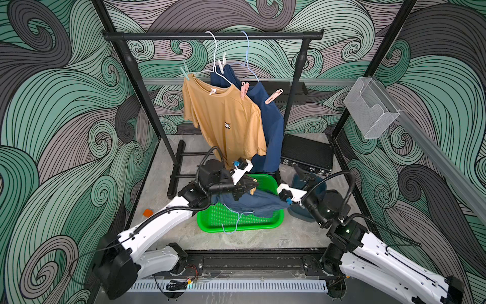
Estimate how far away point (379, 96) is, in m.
0.85
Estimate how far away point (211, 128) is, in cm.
86.3
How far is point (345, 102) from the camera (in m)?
1.00
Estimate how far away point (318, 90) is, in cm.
103.3
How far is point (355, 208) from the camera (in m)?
0.91
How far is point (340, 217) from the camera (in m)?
0.48
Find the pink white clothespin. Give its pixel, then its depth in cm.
(271, 98), 59.6 cm
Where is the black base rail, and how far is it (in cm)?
(220, 263), 76.6 cm
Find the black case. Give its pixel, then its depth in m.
(317, 159), 1.033 m
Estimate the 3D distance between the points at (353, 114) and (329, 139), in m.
0.30
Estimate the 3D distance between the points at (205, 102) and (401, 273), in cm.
80.5
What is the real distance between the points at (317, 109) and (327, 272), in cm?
85.0
